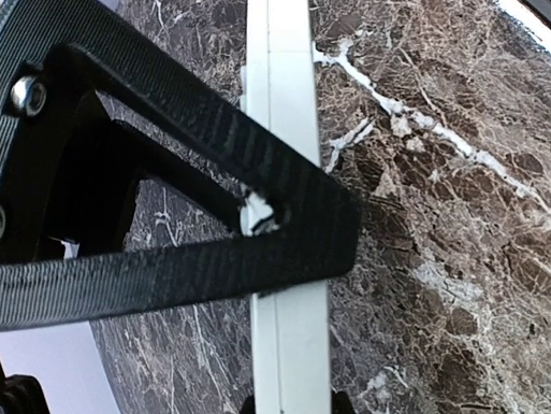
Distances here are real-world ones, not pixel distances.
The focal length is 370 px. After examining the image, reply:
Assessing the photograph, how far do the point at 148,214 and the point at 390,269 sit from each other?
283 mm

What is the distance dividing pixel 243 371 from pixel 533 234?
23.8 centimetres

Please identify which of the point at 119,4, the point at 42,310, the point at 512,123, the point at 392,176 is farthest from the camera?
the point at 119,4

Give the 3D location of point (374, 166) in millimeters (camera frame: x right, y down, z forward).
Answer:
(56, -23, 202)

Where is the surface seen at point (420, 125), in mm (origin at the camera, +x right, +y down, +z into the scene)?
(76, -43, 181)

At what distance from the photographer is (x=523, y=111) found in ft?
0.467

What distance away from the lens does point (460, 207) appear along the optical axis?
6.57 inches

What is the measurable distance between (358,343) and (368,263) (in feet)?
0.165

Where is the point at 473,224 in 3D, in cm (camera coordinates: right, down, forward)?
(9.7, 0.8, 16.2)

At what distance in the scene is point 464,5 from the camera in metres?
0.158

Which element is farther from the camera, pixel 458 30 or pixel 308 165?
pixel 458 30

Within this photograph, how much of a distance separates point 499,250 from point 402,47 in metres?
0.120

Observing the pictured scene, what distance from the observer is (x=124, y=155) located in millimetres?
122

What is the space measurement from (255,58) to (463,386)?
7.28 inches

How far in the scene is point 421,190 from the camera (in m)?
0.182

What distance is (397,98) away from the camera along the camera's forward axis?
190 millimetres

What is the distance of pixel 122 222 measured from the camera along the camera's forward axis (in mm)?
120

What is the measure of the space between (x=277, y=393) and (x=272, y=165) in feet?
0.136

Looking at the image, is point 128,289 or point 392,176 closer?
point 128,289

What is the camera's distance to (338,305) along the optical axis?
0.219 meters

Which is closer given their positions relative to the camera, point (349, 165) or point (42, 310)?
point (42, 310)

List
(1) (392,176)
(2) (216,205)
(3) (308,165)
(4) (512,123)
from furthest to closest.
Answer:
1. (1) (392,176)
2. (4) (512,123)
3. (2) (216,205)
4. (3) (308,165)

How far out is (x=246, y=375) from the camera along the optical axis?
0.922ft
